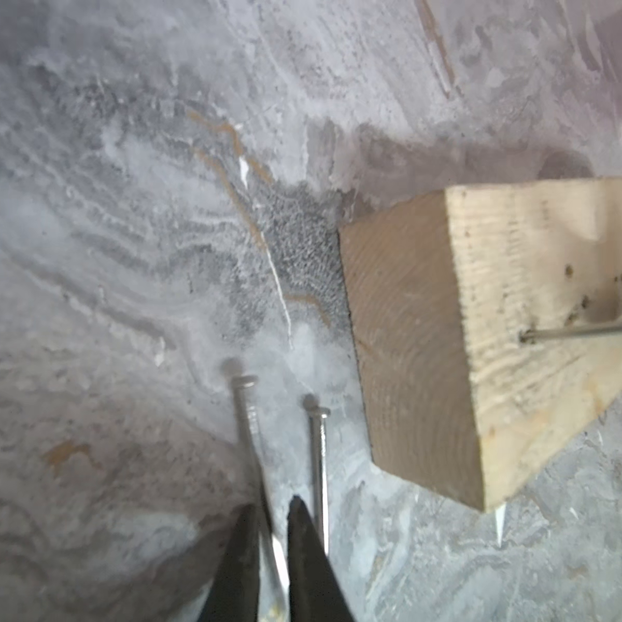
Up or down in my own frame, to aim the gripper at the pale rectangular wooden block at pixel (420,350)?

It's up in the gripper's frame.

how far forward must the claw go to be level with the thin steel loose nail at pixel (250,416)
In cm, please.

1.4 cm.

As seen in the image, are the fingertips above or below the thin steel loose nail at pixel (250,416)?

The fingertips appear below the thin steel loose nail at pixel (250,416) in the image.

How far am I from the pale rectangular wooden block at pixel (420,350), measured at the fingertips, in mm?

Around 58 mm, I'd say.

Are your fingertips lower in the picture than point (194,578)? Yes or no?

No.

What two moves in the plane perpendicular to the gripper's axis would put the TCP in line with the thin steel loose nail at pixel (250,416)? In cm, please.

It's 0.7 cm to the left and 2.0 cm up in the gripper's frame.

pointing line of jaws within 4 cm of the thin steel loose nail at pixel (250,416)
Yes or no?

Yes

